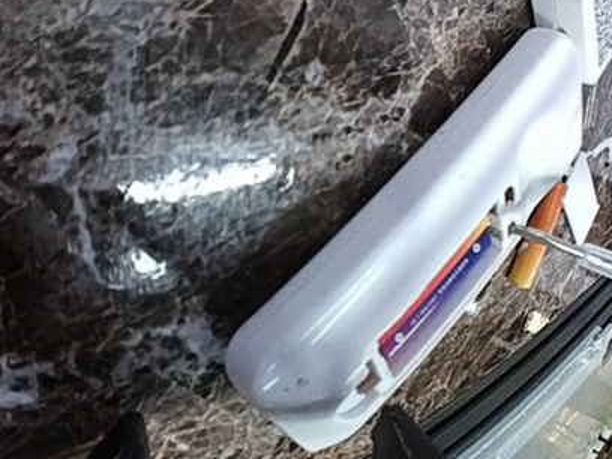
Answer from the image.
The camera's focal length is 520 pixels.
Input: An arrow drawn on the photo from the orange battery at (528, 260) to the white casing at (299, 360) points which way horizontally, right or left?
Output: Left
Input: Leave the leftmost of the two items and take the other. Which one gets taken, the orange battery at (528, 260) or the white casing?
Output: The orange battery
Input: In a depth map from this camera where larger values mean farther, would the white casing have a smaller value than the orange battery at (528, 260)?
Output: Yes
